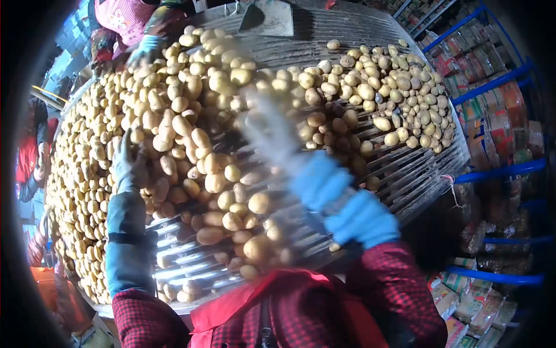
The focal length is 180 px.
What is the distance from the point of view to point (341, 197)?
0.292 m

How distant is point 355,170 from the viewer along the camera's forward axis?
0.462 metres

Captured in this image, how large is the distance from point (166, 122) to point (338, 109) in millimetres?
445

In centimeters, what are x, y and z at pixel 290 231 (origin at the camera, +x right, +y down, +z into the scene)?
(0.5, 12.5, 41.6)

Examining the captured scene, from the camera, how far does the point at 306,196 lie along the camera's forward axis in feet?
1.027

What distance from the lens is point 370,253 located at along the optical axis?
235 mm

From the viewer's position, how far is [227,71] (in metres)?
0.421

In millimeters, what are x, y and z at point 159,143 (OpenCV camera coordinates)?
(-304, -85, 335)

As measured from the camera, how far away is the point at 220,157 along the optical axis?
0.388 meters

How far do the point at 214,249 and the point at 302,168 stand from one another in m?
0.316

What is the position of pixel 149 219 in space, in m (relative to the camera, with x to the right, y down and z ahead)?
(-0.381, 0.111, 0.373)

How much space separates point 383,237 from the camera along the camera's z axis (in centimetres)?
25.2

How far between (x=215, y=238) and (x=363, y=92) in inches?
22.15

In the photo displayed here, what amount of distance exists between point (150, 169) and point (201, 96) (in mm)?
226

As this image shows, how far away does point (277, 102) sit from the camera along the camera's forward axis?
42.4cm

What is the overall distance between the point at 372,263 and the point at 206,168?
37.3 cm

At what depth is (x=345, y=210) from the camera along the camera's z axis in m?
0.294
